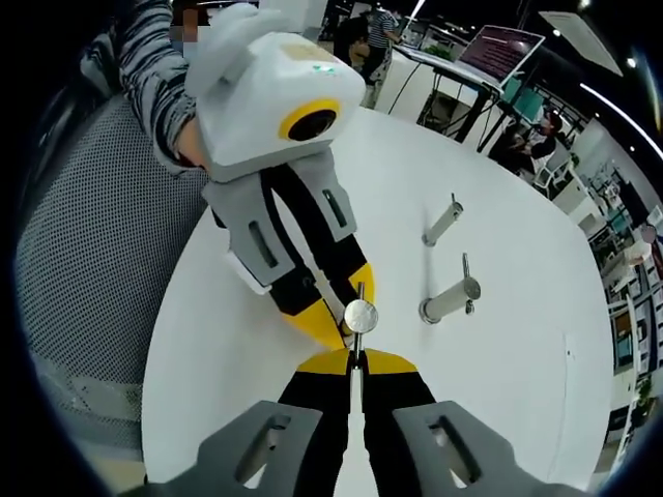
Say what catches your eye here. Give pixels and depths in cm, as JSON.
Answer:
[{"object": "thin cotter pin", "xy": [358, 300], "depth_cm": 12.2}]

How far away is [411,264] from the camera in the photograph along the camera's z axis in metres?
0.221

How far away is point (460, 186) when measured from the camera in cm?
32.1

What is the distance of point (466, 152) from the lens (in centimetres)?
40.8

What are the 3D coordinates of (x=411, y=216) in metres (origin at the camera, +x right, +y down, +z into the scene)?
(0.082, -0.044, 0.256)

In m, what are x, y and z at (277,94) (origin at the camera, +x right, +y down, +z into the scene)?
(-0.022, -0.052, 0.056)

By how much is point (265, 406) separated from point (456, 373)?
19.0 centimetres

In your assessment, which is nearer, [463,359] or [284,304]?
[284,304]

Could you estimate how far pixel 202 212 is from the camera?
22.2 centimetres

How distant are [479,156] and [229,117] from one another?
0.547 m

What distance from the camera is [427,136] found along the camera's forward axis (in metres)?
0.393

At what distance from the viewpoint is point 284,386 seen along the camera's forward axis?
141mm

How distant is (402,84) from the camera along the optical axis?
4.637 ft

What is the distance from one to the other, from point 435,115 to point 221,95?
2.594 meters

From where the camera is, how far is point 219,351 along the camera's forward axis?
14.2 cm

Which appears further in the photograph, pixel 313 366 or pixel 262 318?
pixel 262 318

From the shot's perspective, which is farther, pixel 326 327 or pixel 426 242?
pixel 426 242

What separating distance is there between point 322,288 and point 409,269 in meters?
0.091
